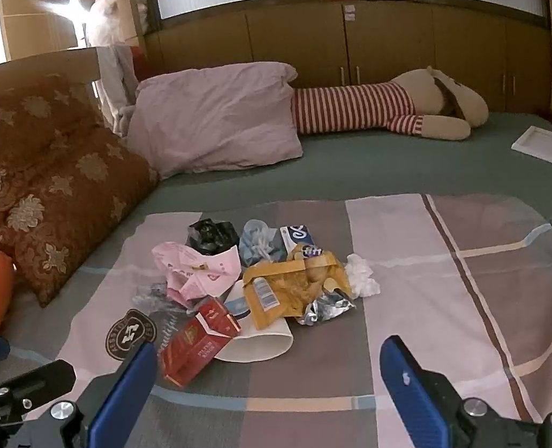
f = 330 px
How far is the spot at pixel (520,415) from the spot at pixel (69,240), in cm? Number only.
68.0

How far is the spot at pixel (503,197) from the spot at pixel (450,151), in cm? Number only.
32.1

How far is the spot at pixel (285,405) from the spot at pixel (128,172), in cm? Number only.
60.2

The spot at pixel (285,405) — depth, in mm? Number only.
275

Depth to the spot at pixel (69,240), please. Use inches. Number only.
19.6

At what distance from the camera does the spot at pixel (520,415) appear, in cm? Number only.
20.6

